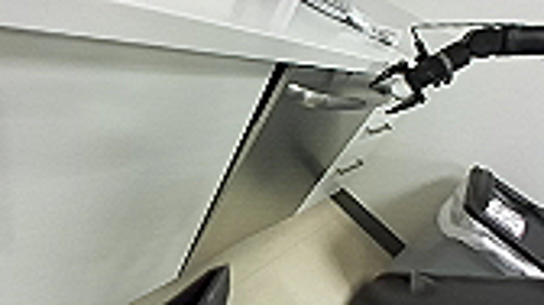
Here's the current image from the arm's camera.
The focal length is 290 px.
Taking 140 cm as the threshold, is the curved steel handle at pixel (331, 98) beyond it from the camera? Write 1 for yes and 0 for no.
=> 0
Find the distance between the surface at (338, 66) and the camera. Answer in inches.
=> about 24.6 in
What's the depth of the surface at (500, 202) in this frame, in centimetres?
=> about 88.2 cm
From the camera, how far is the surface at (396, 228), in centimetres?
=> about 159.9 cm
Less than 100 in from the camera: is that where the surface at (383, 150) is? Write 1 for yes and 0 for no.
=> 1
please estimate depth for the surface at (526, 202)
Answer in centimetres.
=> about 111.0 cm
